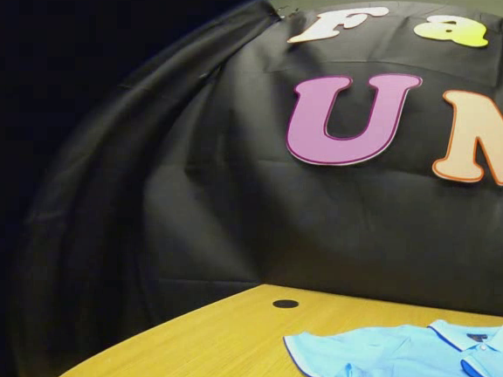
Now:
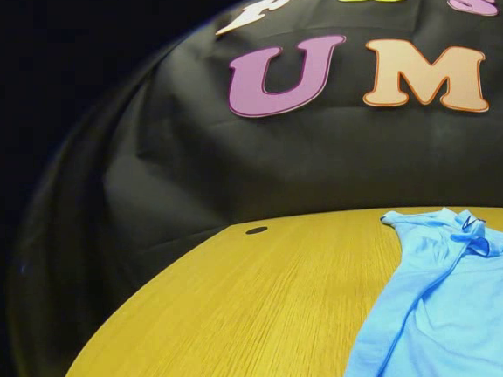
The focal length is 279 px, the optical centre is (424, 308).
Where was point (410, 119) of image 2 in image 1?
[481, 202]
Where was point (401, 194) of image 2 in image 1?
[455, 295]
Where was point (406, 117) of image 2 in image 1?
[477, 198]
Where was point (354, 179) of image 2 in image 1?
[407, 265]
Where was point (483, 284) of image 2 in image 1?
out of view
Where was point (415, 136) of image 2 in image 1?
[484, 224]
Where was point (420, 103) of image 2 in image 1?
[495, 183]
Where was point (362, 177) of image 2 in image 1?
[417, 265]
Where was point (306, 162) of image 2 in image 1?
[356, 234]
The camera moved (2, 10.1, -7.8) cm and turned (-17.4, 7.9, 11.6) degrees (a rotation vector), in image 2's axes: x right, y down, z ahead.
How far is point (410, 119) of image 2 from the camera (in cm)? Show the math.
Same point in image 1: (481, 202)
Lens distortion: too large to triangulate
Estimated depth ≈ 53.2 cm
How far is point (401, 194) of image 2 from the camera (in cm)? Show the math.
Same point in image 1: (455, 295)
Lens distortion: too large to triangulate
Estimated depth ≈ 64.8 cm
